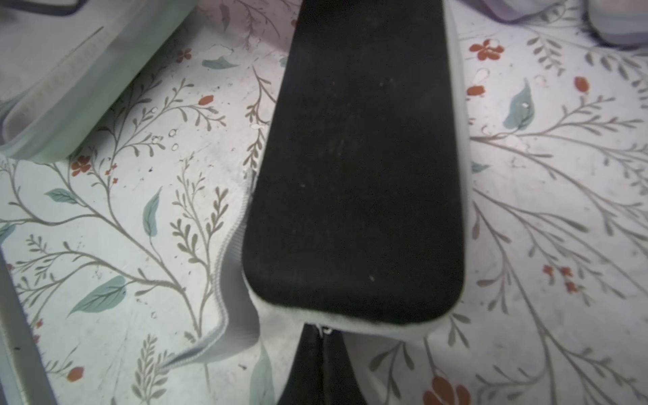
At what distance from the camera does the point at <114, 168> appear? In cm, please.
15.2 cm
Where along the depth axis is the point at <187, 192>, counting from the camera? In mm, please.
136 mm
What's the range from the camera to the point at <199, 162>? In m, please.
0.141 m
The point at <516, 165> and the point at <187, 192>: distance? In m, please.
0.177 m
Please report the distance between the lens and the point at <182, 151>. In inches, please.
5.8 in
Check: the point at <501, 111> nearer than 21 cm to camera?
yes
